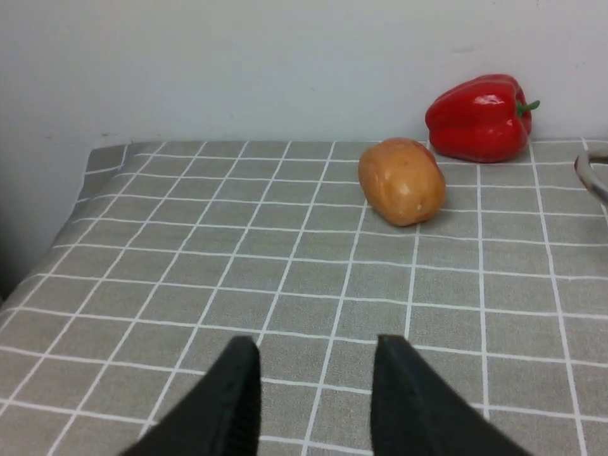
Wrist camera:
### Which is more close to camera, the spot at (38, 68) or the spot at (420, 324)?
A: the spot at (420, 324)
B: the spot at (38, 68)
A

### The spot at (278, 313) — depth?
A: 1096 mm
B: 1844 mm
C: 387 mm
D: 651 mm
C

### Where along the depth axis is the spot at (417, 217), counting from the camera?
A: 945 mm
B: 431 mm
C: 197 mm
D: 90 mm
B

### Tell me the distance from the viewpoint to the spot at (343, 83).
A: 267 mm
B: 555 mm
B

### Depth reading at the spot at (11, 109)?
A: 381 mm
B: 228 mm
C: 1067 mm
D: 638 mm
D

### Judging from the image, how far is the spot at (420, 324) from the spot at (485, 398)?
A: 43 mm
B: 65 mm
B

